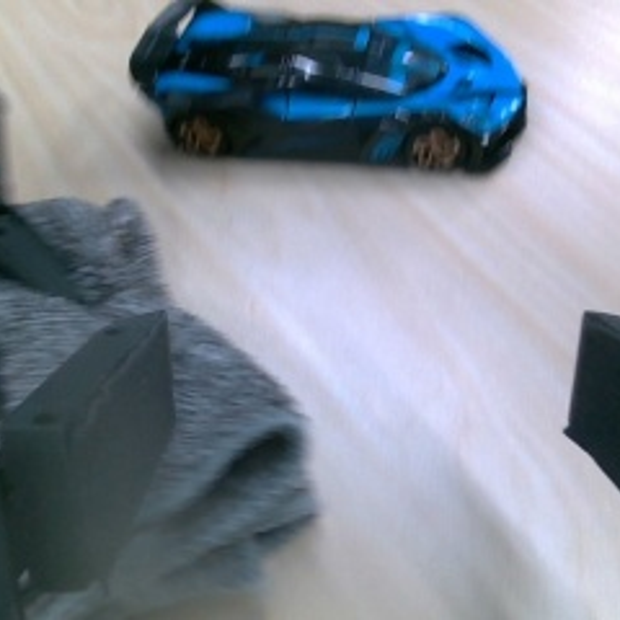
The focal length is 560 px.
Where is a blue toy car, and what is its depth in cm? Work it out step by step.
Location: (383, 91)
Edge pixels: (132, 74), (524, 96)
Size in pixels = sqrt((524 - 132)^2 + (96 - 74)^2) = 393 px
Real size: about 14.6 cm
Distance from the camera = focal length * real size / size in pixels = 560 * 14.6 / 393 = 20.8 cm
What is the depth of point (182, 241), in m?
0.204
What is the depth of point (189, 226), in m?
0.208
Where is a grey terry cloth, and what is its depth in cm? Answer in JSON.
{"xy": [228, 502], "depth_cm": 12.3}
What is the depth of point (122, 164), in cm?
23.1
